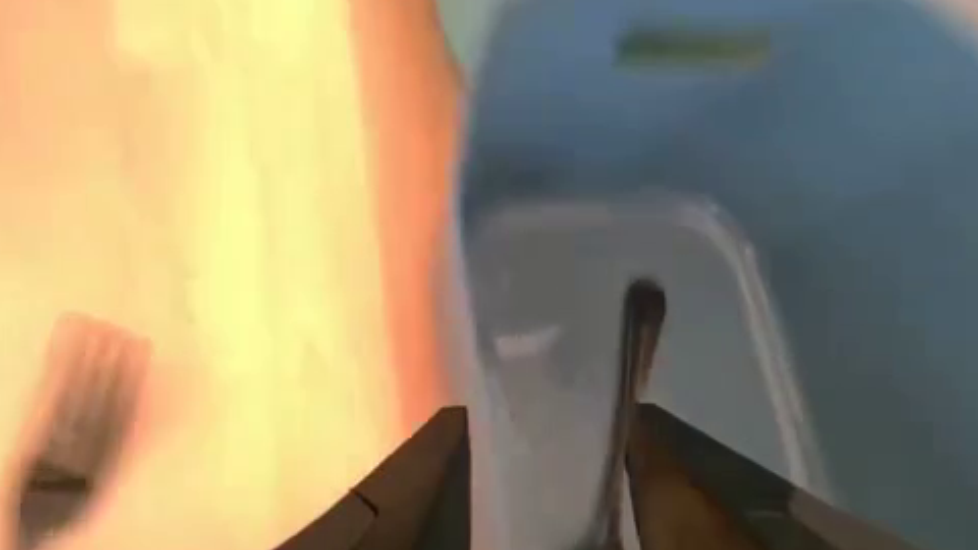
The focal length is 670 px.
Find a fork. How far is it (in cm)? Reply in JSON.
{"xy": [76, 434], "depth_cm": 20.9}
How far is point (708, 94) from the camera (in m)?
0.233
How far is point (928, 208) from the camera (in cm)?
23.5
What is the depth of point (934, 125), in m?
0.227
